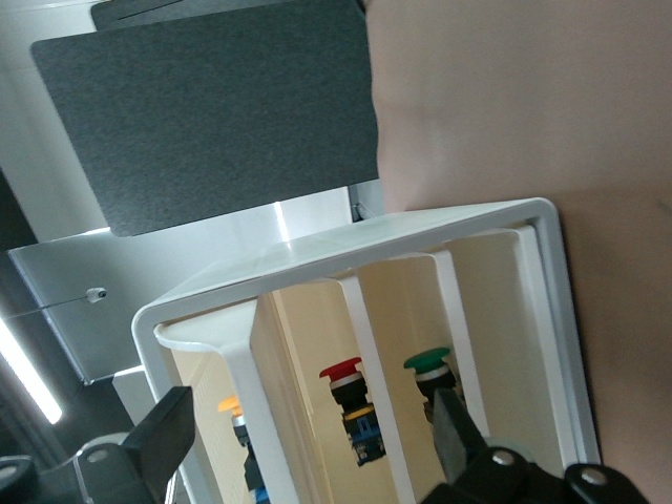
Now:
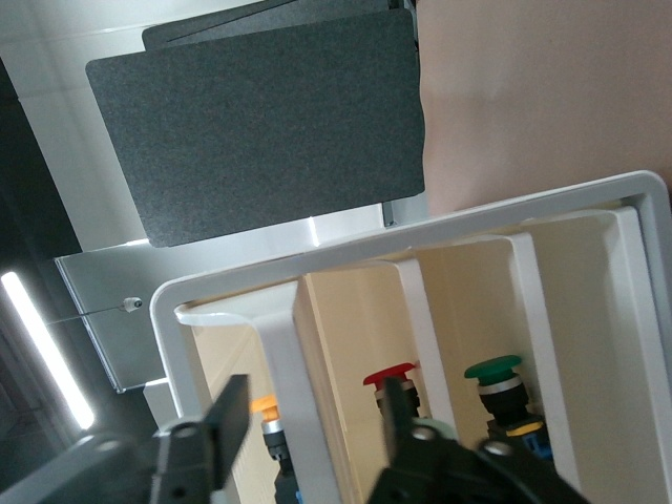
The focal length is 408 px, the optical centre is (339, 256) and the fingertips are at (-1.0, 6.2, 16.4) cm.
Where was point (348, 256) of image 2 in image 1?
[298, 277]
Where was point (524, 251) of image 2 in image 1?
[445, 266]
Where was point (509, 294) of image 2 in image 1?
[438, 298]
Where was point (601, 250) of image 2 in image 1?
[511, 259]
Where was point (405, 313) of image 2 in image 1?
[350, 319]
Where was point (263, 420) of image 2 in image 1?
[232, 415]
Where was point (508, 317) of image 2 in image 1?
[440, 315]
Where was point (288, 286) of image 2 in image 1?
[249, 306]
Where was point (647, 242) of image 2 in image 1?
[543, 254]
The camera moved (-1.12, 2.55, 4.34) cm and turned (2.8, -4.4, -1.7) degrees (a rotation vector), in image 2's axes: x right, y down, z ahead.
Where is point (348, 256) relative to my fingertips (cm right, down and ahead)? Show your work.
Same point in image 1: (298, 277)
Lens distortion: small
Without the rotation = (298, 277) rotated by (-2.8, 4.4, 1.7) degrees = (328, 296)
Parallax in y = 296 - 256 = 40 px
Pixels from centre = 296 - 256 = 40 px
Depth = (focal length · move down - pixels from centre · move ahead) / parallax = (408 · 2.55 - 40 · 4.34) / 40 = (1040.4 - 173.6) / 40 = 866.8 / 40 = 21.7 cm
Right of the camera = (x - centre x) · depth / focal length = (348 - 339) · 21.7 / 408 = 0.5 cm
Down from the camera = (y - centre y) · depth / focal length = (256 - 256) · 21.7 / 408 = 0.0 cm
Offset = (right, down, depth) - fingertips = (0.5, 0.0, 21.7) - (-1.0, 6.2, 16.4) = (1.5, -6.2, 5.3) cm
If I closed now, would that point be between the fingertips? no
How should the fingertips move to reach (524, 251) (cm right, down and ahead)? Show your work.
Same point in image 1: (445, 266)
Lens distortion: small
Without the rotation = (445, 266) rotated by (-2.8, 4.4, 1.7) degrees = (479, 290)
Parallax in x = 479 - 524 = -45 px
Pixels from centre = 479 - 339 = 140 px
Depth = (focal length · move right - pixels from centre · move ahead) / parallax = (408 · (-1.12) - 140 · 4.34) / (-45) = (-456.96 - 607.6) / (-45) = -1064.56 / (-45) = 23.7 cm
Right of the camera = (x - centre x) · depth / focal length = (524 - 339) · 23.7 / 408 = 10.7 cm
Down from the camera = (y - centre y) · depth / focal length = (251 - 256) · 23.7 / 408 = -0.3 cm
Offset = (right, down, depth) - fingertips = (10.7, -0.3, 23.7) - (-1.0, 6.2, 16.4) = (11.7, -6.5, 7.3) cm
If I closed now, would that point be between the fingertips? no
